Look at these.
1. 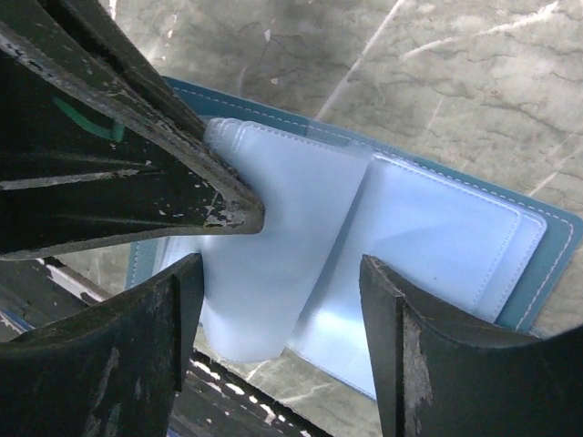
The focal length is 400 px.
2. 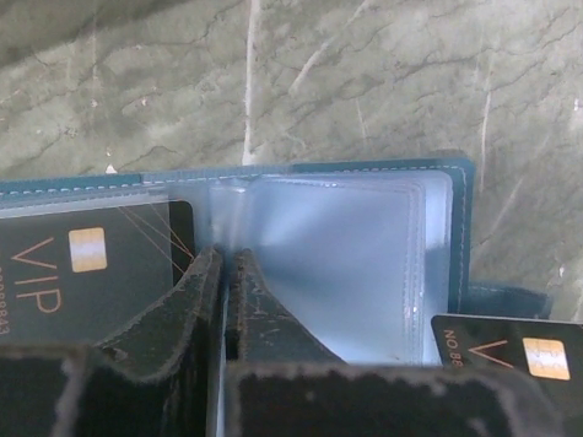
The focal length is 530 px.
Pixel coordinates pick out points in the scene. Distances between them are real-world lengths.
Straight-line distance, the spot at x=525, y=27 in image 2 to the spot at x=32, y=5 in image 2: 141 mm.
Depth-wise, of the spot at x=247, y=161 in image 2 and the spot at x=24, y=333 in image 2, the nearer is the spot at x=24, y=333 in image 2.
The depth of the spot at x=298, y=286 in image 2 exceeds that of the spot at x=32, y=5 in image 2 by 27 mm.
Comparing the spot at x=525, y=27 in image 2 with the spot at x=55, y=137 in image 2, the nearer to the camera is the spot at x=55, y=137 in image 2.
